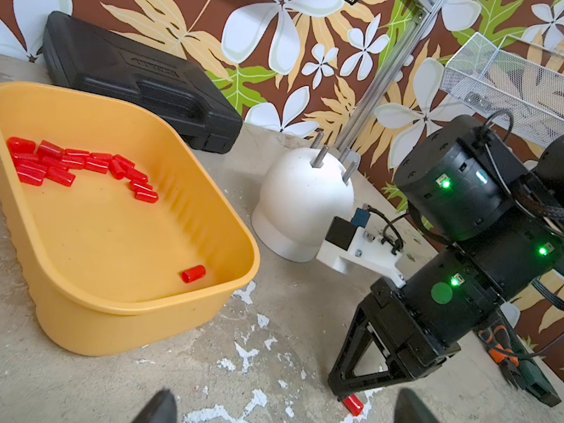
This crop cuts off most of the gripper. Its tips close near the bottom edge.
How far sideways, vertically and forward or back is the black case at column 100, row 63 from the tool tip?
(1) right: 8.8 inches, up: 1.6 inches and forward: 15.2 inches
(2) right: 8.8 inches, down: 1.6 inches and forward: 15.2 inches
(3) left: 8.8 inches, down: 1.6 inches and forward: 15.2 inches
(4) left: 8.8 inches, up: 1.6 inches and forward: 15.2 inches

4

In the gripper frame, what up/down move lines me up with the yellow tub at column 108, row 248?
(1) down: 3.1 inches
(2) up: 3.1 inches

1

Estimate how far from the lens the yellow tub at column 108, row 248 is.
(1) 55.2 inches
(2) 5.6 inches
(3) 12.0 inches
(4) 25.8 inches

3

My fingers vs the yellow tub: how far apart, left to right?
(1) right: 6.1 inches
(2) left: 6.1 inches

2

